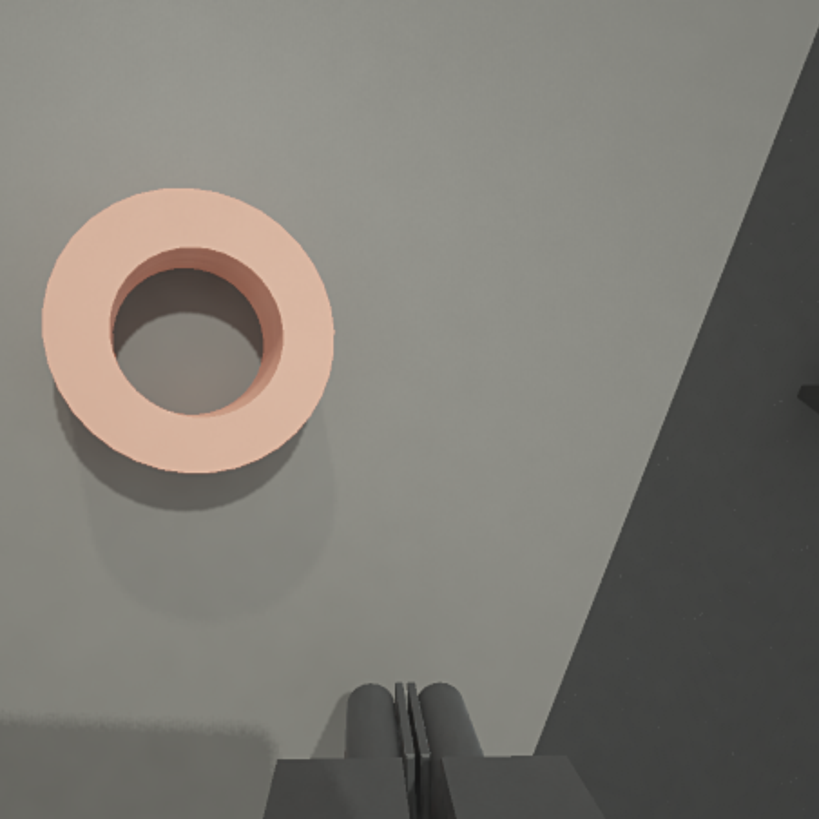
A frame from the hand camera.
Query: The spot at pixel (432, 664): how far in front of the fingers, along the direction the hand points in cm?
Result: 1.9 centimetres
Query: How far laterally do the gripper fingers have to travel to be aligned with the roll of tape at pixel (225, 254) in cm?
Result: left by 3.6 centimetres
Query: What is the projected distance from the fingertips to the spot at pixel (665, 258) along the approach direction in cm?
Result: 4.3 centimetres
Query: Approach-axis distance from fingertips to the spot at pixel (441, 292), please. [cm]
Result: 1.6 centimetres
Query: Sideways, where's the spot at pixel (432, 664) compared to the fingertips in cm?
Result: right by 0.9 centimetres
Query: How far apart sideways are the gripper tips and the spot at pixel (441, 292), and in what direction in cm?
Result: right by 1.0 centimetres
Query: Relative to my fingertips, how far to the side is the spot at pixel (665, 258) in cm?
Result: right by 8.2 centimetres
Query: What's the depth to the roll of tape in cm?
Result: 11.2 centimetres
